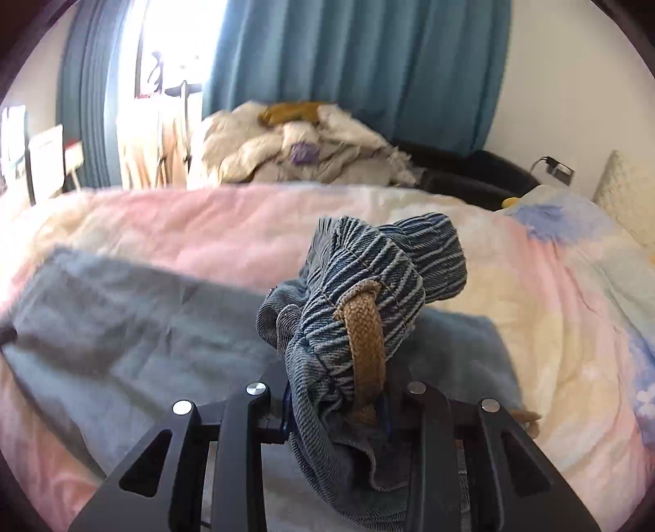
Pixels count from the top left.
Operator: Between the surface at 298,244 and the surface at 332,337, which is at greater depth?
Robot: the surface at 298,244
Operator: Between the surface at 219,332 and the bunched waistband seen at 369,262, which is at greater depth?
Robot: the surface at 219,332
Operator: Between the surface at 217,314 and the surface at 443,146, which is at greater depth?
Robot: the surface at 443,146
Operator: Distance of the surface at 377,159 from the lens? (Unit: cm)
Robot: 93.2cm
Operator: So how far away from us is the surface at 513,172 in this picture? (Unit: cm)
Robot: 99.8cm
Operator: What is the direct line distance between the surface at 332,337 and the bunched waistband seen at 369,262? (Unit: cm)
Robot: 3.2cm
